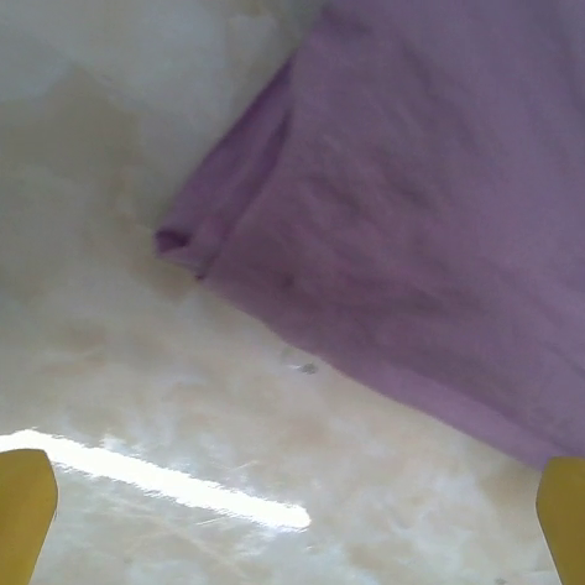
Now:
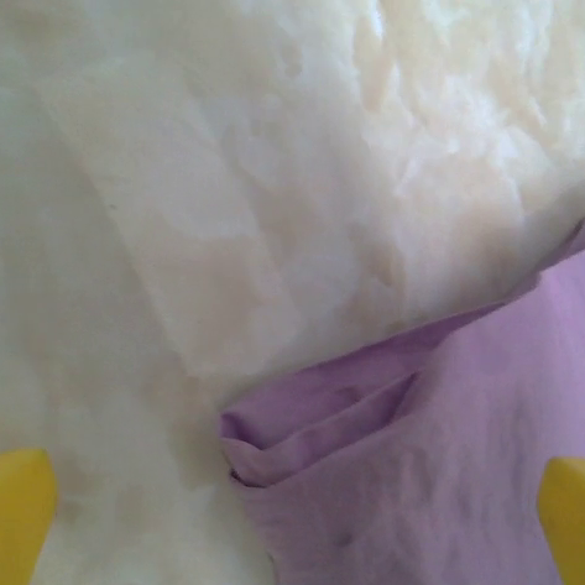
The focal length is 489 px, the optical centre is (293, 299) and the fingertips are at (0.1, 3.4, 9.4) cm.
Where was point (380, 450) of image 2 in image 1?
[274, 198]
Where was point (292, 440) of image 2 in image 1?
[205, 228]
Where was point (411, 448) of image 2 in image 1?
[303, 178]
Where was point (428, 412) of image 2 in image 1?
[299, 139]
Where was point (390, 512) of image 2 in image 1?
[316, 241]
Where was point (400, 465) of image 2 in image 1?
[301, 198]
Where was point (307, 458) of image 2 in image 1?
[223, 235]
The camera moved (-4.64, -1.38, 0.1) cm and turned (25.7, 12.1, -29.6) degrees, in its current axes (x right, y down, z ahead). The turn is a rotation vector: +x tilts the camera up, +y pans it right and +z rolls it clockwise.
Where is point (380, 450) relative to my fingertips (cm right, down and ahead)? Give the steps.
Match in image 1: (274, 198)
Lens distortion: small
With the camera's turn undone = (274, 198) rotated by (-25.7, -12.1, 29.6) degrees = (168, 389)
Disparity in x = 168 - 380 = -212 px
Pixels from centre = 168 - 293 = -125 px
Depth = (focal length * move right - pixels from centre * move ahead) / disparity = (489 * (-4.64) - (-125) * 0.1) / (-212) = (-2268.96 - (-12.5)) / (-212) = -2256.46 / (-212) = 10.6 cm
Right of the camera = (x - centre x) * depth / focal length = (380 - 293) * 10.6 / 489 = 1.9 cm
Down from the camera = (y - centre y) * depth / focal length = (450 - 299) * 10.6 / 489 = 3.3 cm
From the fingertips = (right, down, depth) - fingertips = (1.9, 3.3, 10.6) - (0.1, 3.4, 9.4) = (1.8, -0.1, 1.2) cm
Would the fingertips close on that exact spot? maybe
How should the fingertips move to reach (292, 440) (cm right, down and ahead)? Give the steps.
Match in image 1: (205, 228)
Lens distortion: small
With the camera's turn undone = (205, 228) rotated by (-25.7, -12.1, 29.6) degrees = (86, 379)
Disparity in x = 86 - 292 = -206 px
Pixels from centre = 86 - 293 = -207 px
Depth = (focal length * move right - pixels from centre * move ahead) / disparity = (489 * (-4.64) - (-207) * 0.1) / (-206) = (-2268.96 - (-20.7)) / (-206) = -2248.26 / (-206) = 10.9 cm
Right of the camera = (x - centre x) * depth / focal length = (292 - 293) * 10.9 / 489 = 0.0 cm
Down from the camera = (y - centre y) * depth / focal length = (440 - 299) * 10.9 / 489 = 3.1 cm
From the fingertips = (right, down, depth) - fingertips = (0.0, 3.1, 10.9) - (0.1, 3.4, 9.4) = (-0.1, -0.3, 1.5) cm
Would the fingertips close on that exact spot? maybe
